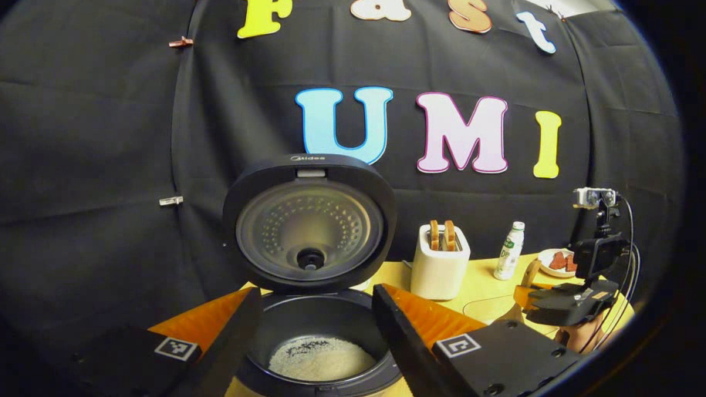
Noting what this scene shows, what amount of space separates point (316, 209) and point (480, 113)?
751 mm

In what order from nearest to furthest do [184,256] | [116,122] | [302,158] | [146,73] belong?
1. [302,158]
2. [116,122]
3. [146,73]
4. [184,256]

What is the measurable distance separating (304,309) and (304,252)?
12.0 cm

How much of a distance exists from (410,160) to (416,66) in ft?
1.259

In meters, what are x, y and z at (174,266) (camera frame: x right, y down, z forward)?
(-0.675, 0.327, 0.746)

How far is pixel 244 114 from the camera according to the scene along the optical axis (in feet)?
2.532

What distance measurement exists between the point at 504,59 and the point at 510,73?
0.068 m

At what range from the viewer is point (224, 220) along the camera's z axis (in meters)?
0.285

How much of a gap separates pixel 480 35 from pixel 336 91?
662mm

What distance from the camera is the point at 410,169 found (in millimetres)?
824

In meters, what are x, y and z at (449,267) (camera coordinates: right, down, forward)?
(0.238, 0.191, 0.550)

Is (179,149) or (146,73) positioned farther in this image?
(179,149)

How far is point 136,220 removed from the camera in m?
0.580

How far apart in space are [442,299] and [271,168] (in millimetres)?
584

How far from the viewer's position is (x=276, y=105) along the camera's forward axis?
77.4 centimetres

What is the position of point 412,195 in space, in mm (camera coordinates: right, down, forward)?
(208, -9, 841)

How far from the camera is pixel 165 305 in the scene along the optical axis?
0.667m

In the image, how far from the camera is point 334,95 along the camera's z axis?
76.9cm

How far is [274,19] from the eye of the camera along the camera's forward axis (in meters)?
0.683

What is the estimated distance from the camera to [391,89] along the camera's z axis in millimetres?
761

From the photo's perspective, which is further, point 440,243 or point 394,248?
point 394,248

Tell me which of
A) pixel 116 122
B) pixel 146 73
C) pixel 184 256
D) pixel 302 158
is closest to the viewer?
pixel 302 158

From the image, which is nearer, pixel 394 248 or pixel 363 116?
pixel 363 116
